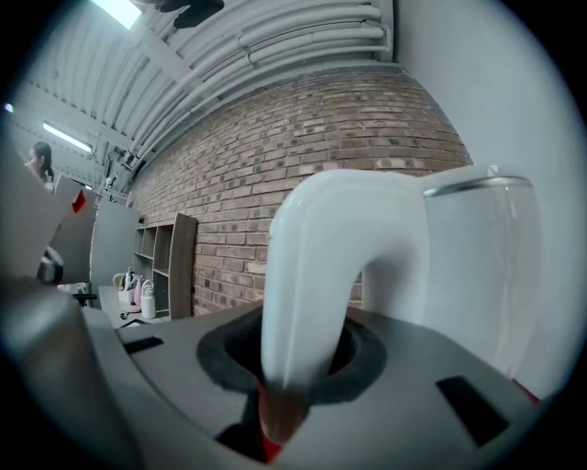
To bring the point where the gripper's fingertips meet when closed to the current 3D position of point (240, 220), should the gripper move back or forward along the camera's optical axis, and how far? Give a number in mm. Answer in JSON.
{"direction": "forward", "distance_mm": 506}

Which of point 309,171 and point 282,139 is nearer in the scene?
point 309,171

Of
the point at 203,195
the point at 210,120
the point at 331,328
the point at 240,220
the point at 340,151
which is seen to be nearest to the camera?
the point at 331,328

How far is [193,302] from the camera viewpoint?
0.636 metres

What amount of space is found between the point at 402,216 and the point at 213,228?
0.767 meters

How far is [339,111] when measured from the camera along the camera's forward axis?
553 millimetres

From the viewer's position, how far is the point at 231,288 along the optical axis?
0.568m

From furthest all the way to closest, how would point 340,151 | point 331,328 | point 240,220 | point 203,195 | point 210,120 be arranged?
point 210,120 → point 203,195 → point 240,220 → point 340,151 → point 331,328

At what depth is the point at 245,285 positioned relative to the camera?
1.797 ft

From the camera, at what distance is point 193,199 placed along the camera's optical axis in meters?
0.779

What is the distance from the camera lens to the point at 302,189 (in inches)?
2.63

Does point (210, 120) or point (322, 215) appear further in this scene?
point (210, 120)

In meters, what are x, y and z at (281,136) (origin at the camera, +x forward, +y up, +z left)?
(0.633, 0.505, 0.061)

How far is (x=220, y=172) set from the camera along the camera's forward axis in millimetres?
734

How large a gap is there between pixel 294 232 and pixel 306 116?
83.6cm

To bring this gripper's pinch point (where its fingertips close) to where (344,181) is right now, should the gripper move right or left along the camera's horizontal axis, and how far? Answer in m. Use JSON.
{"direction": "right", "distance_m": 0.033}

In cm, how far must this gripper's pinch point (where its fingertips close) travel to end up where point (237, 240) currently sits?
55.0

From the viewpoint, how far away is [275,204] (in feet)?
1.861

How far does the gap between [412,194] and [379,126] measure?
703 millimetres

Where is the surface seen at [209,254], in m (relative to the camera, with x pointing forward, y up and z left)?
(0.644, -0.110, 0.427)

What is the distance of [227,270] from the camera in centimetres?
59.0

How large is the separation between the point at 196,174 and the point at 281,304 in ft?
3.677

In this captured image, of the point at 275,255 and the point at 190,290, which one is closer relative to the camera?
the point at 275,255

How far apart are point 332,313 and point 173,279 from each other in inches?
32.04

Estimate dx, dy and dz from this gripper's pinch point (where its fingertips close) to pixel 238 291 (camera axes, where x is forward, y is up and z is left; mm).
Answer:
(447, -199, 227)

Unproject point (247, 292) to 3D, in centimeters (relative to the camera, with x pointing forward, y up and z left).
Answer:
(54.0, -24.8, 19.1)

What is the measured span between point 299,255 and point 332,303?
30mm
